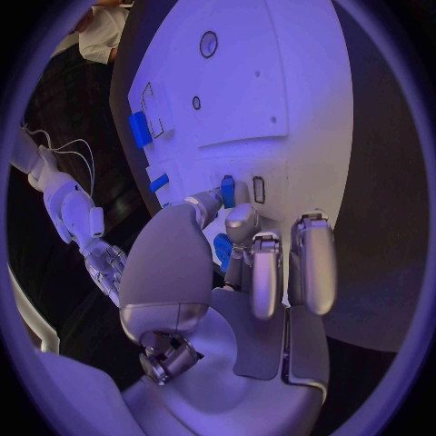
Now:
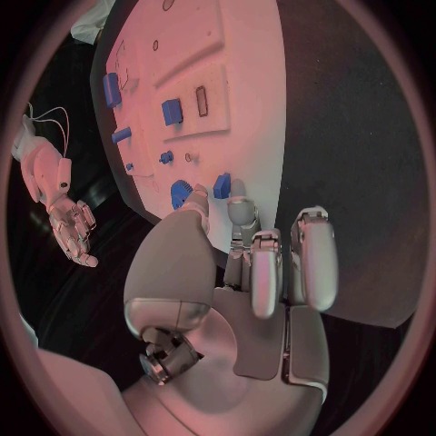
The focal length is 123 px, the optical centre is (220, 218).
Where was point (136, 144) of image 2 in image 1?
[175, 191]
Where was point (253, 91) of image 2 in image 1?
[311, 196]
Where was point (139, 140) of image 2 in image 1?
[178, 188]
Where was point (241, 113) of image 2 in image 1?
[296, 210]
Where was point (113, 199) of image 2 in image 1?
[139, 211]
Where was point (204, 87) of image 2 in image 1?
[263, 179]
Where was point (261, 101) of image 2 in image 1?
[316, 206]
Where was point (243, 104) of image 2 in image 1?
[300, 204]
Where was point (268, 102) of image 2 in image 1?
[322, 208]
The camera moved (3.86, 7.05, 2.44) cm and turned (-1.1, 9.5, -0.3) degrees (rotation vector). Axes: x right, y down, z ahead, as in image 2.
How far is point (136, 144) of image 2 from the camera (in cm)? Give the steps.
Same point in image 1: (175, 191)
Lens distortion: too large to triangulate
Estimated depth ≈ 19.6 cm
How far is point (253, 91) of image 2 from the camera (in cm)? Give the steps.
Same point in image 1: (311, 196)
Lens distortion: too large to triangulate
Estimated depth ≈ 8.3 cm
